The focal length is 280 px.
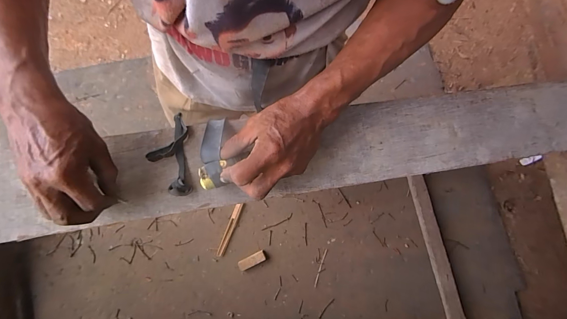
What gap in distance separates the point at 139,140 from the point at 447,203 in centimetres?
122.3

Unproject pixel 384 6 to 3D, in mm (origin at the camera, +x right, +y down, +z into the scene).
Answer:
(116, -176, 319)

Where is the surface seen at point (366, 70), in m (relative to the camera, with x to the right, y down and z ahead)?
(0.096, -0.103, 0.323)

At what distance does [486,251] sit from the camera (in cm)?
109.6

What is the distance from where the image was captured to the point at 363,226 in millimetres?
1167

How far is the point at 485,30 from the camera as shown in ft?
4.387

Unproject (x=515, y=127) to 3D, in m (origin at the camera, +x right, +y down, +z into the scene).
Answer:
(0.345, -0.048, 0.413)

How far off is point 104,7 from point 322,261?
4.935 feet

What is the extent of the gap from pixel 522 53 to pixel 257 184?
5.126 feet

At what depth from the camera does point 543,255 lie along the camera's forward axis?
3.472 feet

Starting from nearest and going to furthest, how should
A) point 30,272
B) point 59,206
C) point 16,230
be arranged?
point 59,206, point 16,230, point 30,272

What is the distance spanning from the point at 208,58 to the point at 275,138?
0.167 meters

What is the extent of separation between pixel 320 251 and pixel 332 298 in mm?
182

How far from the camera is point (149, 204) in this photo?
1.181ft

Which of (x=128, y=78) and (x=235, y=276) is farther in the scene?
(x=128, y=78)

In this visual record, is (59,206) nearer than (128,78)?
Yes

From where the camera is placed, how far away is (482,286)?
106.8cm

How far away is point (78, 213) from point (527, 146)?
0.601 m

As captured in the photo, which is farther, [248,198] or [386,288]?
[386,288]

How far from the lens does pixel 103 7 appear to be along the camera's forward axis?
1290 mm

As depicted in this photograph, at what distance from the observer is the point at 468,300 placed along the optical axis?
3.446ft

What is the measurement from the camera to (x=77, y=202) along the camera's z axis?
295 millimetres

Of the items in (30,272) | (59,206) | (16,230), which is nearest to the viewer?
(59,206)
